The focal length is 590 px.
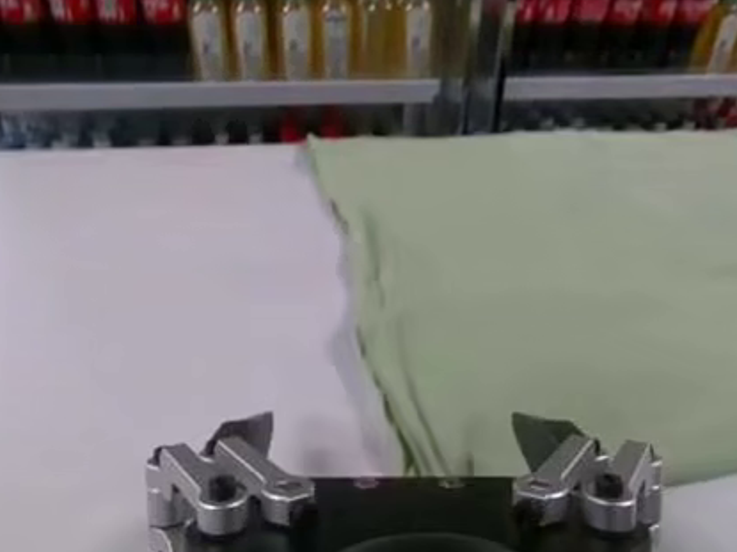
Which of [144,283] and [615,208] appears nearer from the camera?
[144,283]

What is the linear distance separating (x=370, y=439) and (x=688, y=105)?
1453mm

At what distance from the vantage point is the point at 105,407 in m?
0.259

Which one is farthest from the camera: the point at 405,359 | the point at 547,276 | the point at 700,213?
the point at 700,213

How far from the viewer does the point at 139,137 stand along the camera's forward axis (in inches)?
45.10

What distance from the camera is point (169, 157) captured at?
509 mm

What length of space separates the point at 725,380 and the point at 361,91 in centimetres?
85.6

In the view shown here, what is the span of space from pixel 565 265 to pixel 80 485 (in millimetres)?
301

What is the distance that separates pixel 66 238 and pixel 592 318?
0.334 meters

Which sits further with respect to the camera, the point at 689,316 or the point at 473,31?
the point at 473,31

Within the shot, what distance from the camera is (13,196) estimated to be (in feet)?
1.418

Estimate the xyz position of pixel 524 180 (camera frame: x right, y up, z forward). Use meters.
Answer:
(0.132, 0.081, 0.495)

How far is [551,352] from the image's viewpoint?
30.5 centimetres

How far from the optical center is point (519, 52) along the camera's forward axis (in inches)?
42.82

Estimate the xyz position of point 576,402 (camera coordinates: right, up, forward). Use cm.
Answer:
(9.8, -5.9, 27.5)

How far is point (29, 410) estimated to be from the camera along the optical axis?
255 mm

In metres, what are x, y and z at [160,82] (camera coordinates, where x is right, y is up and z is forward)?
(-0.345, 0.321, 0.965)

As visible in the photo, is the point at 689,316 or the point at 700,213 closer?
the point at 689,316

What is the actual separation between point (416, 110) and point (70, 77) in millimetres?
618

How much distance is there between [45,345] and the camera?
0.292 meters

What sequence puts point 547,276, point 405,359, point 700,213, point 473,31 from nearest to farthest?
point 405,359 → point 547,276 → point 700,213 → point 473,31

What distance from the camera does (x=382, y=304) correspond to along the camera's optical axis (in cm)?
33.4

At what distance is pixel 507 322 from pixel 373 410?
0.103 meters
